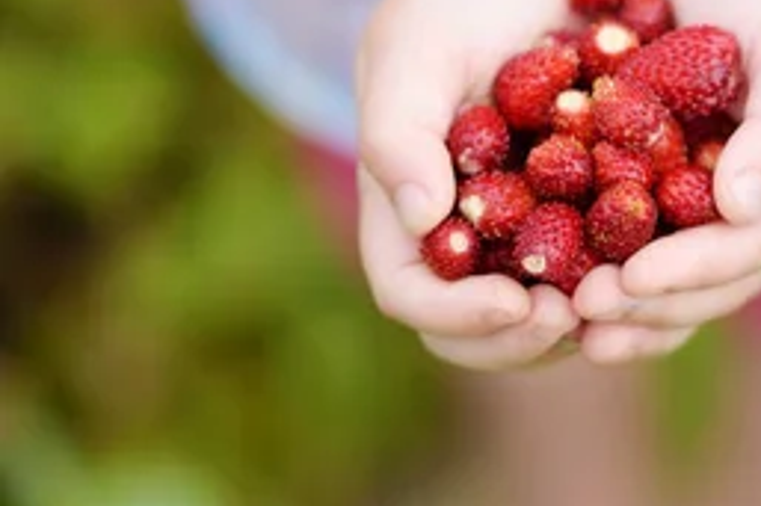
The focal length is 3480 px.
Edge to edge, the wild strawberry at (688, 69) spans 1.6 cm.
